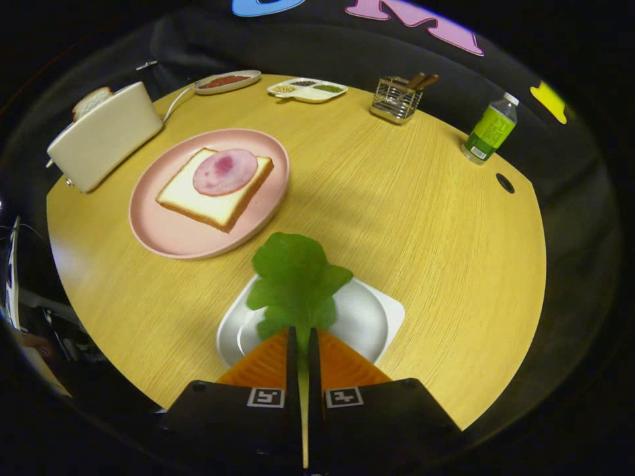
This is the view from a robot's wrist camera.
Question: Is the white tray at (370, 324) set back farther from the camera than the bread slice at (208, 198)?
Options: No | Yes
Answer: No

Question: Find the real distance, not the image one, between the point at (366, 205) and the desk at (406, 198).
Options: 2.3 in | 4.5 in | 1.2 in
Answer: 2.3 in

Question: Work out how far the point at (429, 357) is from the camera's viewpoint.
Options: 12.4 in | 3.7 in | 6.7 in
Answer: 6.7 in

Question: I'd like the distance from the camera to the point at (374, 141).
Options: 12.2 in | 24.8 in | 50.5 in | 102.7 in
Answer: 12.2 in

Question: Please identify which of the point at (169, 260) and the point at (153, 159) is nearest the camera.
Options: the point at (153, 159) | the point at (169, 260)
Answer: the point at (169, 260)

